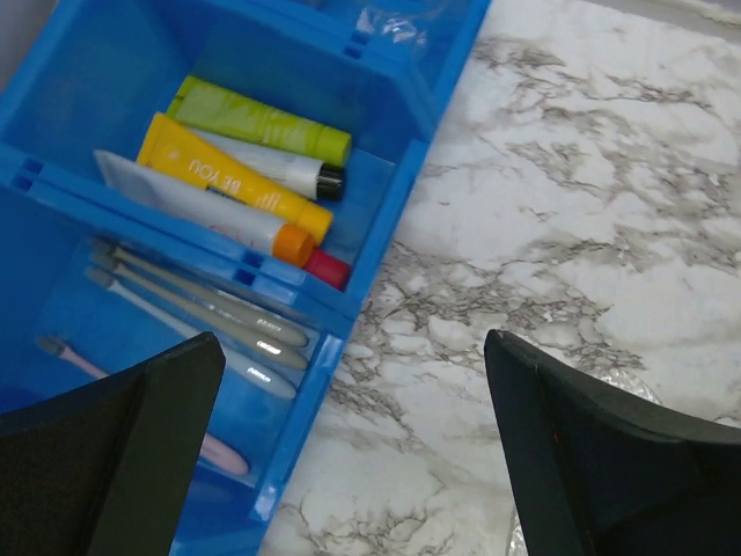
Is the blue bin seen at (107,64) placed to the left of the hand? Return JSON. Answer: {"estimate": true}
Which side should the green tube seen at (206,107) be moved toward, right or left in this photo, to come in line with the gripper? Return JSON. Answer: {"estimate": "right"}
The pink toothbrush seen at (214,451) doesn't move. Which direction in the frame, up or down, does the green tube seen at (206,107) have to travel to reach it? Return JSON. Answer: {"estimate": "down"}
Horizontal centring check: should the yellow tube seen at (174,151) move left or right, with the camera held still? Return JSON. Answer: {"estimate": "right"}
